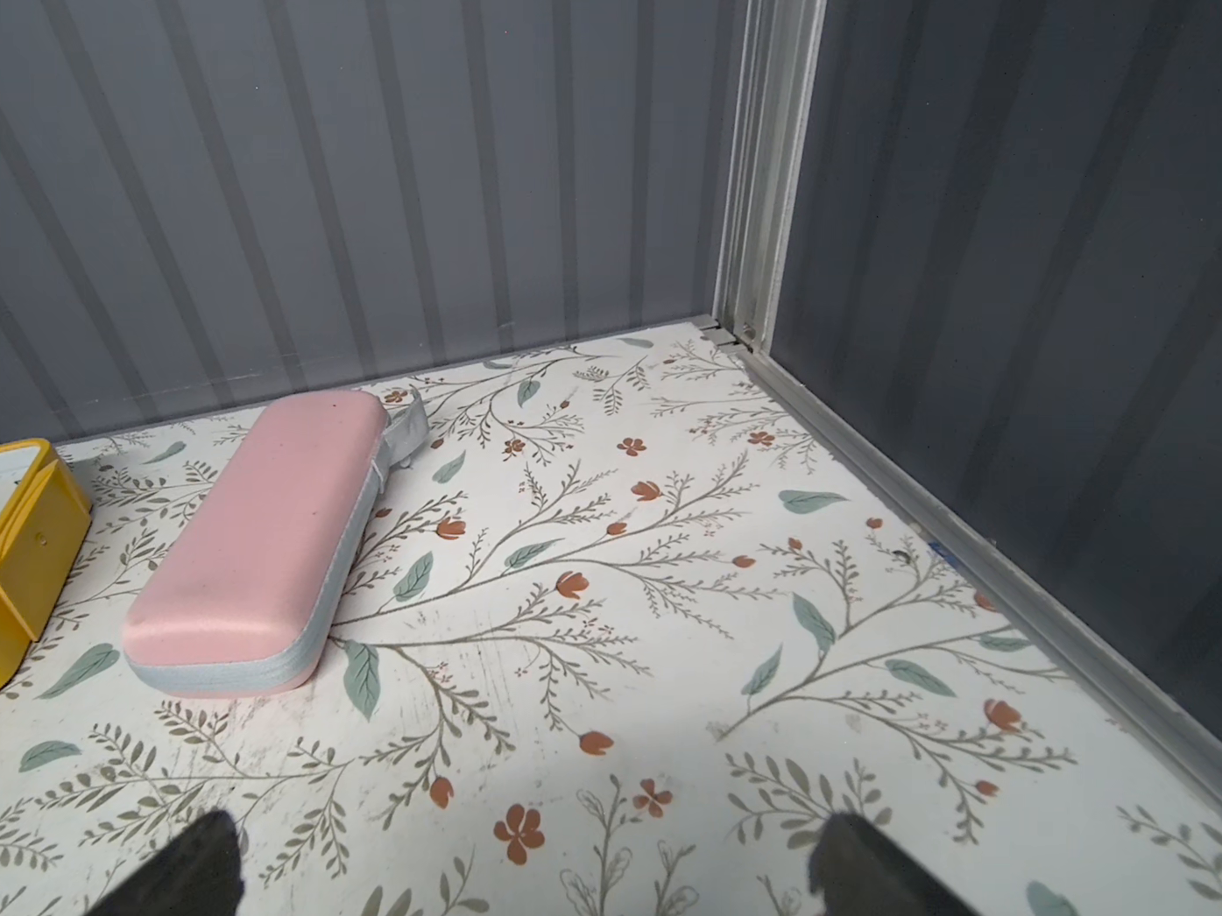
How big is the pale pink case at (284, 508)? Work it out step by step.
True span ≈ 17.2 cm
Opposite edges: (194, 696), (341, 390)
Span in the image = √((341 - 194)² + (696 - 390)²) = 339 px
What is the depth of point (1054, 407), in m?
0.276
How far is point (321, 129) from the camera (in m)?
0.368
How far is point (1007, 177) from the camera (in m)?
0.276
